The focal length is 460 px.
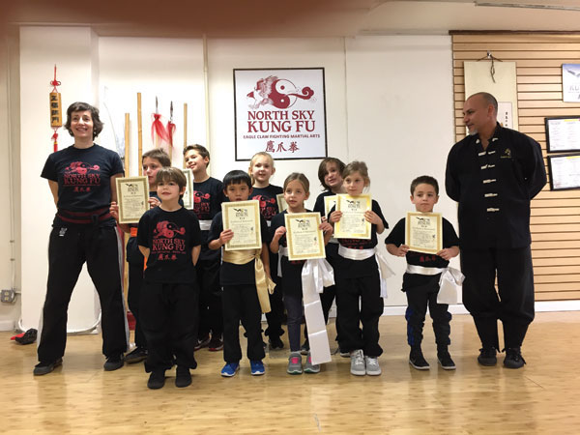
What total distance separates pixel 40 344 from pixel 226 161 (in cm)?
251

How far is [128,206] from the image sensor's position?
3.13 metres

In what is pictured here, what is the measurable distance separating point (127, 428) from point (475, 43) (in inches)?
198

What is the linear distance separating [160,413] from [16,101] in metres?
3.77

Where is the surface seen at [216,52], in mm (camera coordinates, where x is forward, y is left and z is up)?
(4898, 785, 1751)

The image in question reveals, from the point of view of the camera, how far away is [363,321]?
3.11 meters

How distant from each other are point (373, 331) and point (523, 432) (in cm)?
111

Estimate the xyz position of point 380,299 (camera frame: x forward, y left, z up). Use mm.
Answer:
(3090, -606, -547)

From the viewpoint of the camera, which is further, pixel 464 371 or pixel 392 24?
pixel 392 24

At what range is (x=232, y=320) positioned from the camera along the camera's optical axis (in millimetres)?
3045

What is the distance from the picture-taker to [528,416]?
2.32m

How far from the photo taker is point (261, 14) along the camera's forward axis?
375 mm

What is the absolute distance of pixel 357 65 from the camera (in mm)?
5027

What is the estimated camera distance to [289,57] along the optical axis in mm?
4980

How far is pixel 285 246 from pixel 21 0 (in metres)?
2.98

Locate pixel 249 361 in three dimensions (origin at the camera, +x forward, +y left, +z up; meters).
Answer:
(3.23, 0.28, -1.01)

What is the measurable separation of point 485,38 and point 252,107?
2714 mm

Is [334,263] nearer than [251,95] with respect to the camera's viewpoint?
Yes

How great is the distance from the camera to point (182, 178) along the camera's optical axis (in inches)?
116

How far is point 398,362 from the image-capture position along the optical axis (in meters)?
3.33
